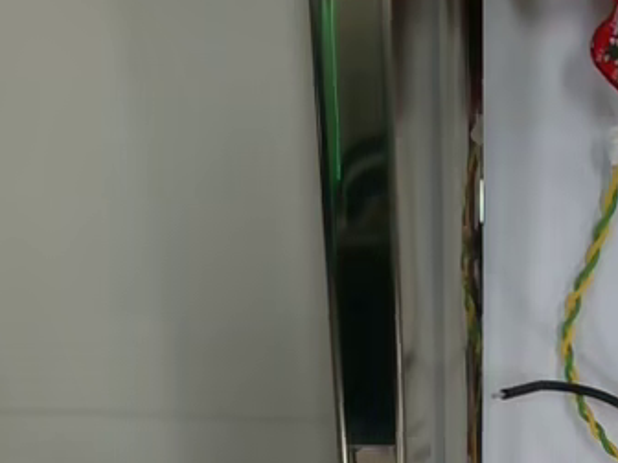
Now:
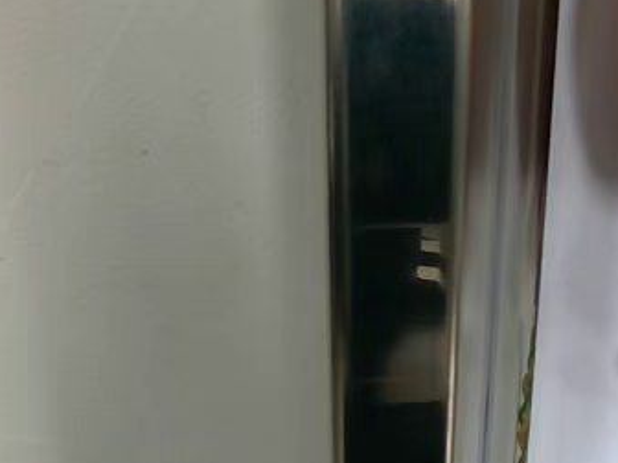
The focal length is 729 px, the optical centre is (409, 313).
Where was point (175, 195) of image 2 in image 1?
[229, 45]
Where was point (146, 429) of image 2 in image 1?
[212, 224]
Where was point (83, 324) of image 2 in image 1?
[168, 145]
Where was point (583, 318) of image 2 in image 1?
[519, 123]
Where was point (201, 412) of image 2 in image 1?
[250, 210]
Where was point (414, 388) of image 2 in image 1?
[370, 124]
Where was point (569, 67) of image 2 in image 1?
out of view
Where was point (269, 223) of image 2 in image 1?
[294, 62]
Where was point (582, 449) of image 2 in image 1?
[525, 229]
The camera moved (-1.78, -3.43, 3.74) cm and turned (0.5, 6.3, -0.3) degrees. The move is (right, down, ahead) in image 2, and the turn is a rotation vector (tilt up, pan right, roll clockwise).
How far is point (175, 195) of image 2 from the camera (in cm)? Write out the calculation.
Match in image 1: (229, 45)
Lens distortion: small
With the camera's turn undone = (229, 45) rotated by (-0.5, -6.3, 0.3) degrees = (143, 42)
Shift in y = 42 - 195 = -153 px
Pixels from centre = 42 - 313 = -271 px
Depth = (focal length * move down - pixels from centre * move ahead) / shift = (729 * (-3.43) - (-271) * 3.74) / (-153) = (-2500.47 - (-1013.54)) / (-153) = -1486.93 / (-153) = 9.7 cm
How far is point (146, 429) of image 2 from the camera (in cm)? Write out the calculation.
Match in image 1: (212, 224)
Lens distortion: small
With the camera's turn undone = (212, 224) rotated by (-0.5, -6.3, 0.3) degrees = (124, 226)
Shift in y = 226 - 429 = -203 px
Pixels from centre = 226 - 313 = -87 px
Depth = (focal length * move down - pixels from centre * move ahead) / shift = (729 * (-3.43) - (-87) * 3.74) / (-203) = (-2500.47 - (-325.38)) / (-203) = -2175.09 / (-203) = 10.7 cm
